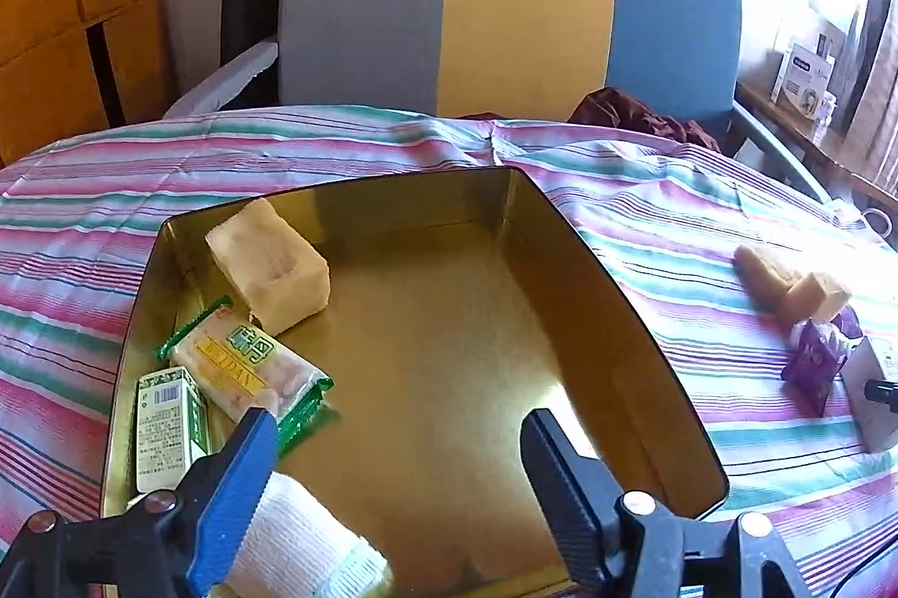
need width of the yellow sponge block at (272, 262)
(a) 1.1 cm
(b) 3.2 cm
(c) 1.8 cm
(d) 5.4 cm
d

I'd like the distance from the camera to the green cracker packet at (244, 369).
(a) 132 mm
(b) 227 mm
b

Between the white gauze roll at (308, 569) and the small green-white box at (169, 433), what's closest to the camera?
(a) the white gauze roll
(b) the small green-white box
a

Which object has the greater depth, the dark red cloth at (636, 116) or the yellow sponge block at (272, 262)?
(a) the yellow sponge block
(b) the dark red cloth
b

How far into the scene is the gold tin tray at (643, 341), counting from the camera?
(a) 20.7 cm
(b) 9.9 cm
a

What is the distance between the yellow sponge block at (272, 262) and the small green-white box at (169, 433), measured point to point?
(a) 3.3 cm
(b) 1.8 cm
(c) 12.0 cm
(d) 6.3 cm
c

